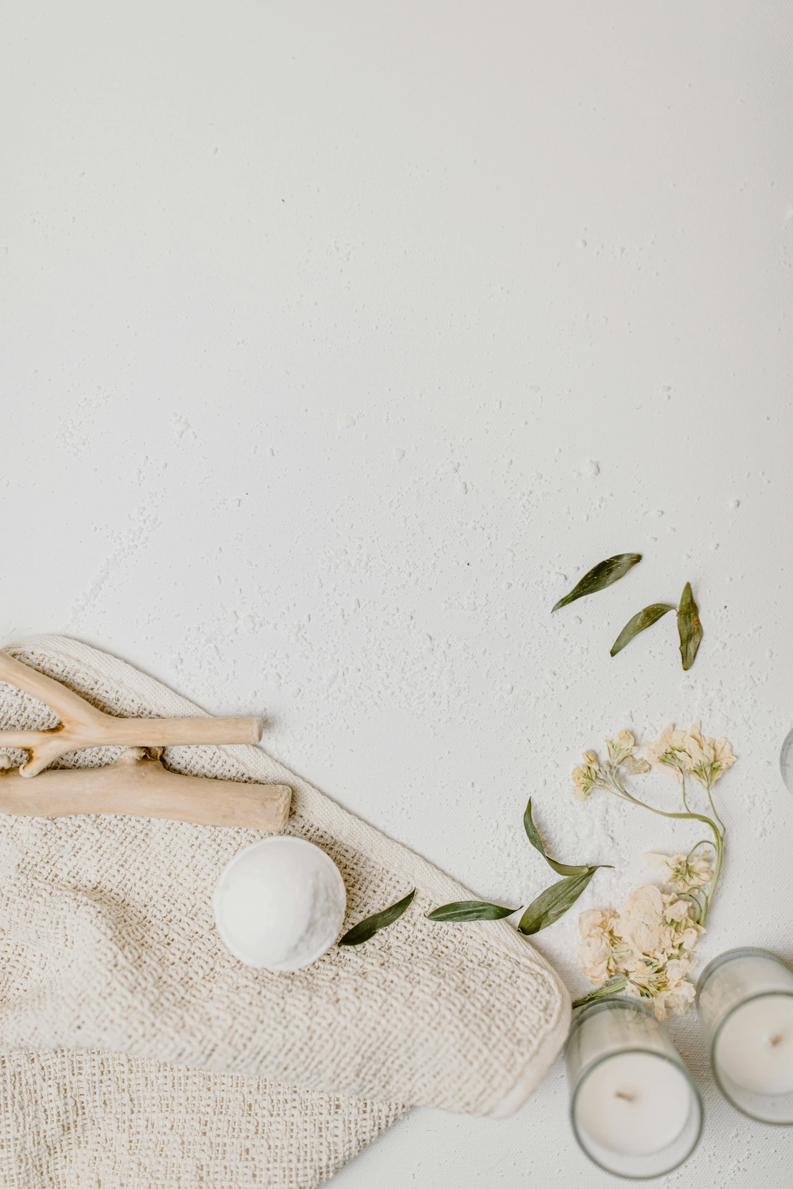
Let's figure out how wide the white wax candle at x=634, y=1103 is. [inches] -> 2.1 inches
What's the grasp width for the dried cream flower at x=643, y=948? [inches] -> 2.3 inches
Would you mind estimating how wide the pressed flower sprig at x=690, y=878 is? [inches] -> 2.7 inches
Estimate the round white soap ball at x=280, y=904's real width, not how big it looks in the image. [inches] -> 2.6 inches
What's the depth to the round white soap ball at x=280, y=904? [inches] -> 17.1 inches
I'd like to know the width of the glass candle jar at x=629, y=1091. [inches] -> 2.2 inches
